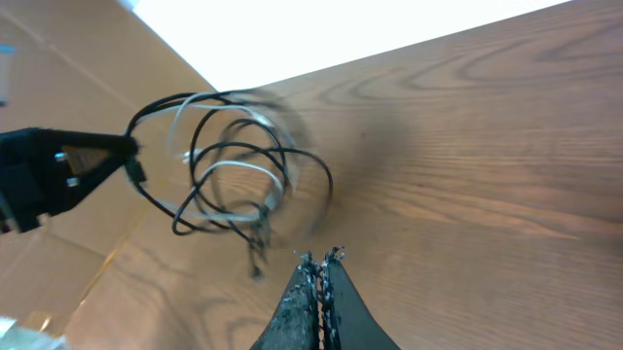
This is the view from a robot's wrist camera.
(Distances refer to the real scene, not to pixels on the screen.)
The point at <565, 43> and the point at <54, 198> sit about 56.0 centimeters from each other.
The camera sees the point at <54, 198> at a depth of 22.9 centimeters.
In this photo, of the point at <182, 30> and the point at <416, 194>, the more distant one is the point at <182, 30>.
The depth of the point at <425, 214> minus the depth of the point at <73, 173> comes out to 12.8 centimeters.
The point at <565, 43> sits 38.9 centimeters from the camera.
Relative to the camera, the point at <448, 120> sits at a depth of 43.0 centimeters.
